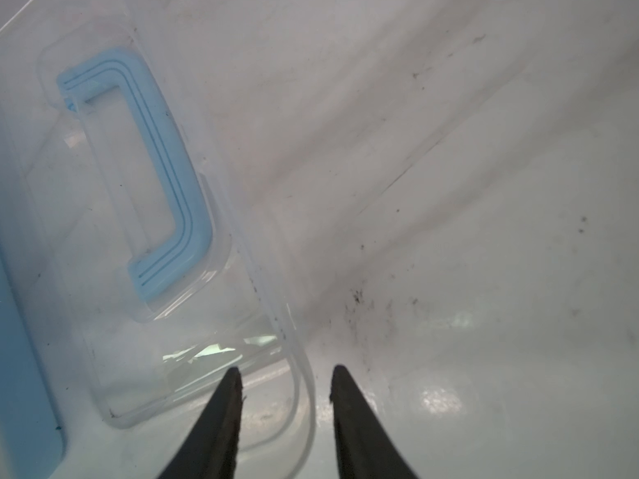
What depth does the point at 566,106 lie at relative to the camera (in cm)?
12.3

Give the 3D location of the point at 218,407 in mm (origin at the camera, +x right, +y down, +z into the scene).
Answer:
(-27, 42, 73)

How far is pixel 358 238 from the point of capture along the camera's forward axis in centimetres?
13.3

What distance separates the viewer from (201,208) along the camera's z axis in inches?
5.52

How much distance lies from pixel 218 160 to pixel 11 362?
0.163 metres

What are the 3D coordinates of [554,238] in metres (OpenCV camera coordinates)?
(0.094, -0.001, 0.125)

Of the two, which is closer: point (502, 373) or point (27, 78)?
point (502, 373)

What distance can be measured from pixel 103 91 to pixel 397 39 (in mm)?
163

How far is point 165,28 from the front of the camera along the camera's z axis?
5.50 inches

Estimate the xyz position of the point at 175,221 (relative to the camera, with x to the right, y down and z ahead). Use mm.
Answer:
(-79, -9, 142)

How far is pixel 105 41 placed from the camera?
144 mm

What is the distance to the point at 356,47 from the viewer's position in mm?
130

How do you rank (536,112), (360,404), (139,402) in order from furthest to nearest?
1. (139,402)
2. (536,112)
3. (360,404)

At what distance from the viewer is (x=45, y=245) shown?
151 millimetres

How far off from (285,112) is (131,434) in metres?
0.187

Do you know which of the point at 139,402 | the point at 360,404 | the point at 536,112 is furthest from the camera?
the point at 139,402

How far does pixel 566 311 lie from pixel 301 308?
10.8cm

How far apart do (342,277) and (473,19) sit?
12.0cm

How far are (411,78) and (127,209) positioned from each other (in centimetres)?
16.1

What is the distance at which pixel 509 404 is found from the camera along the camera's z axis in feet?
0.422

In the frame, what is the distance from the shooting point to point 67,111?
0.148 metres

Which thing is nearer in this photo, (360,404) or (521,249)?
(360,404)
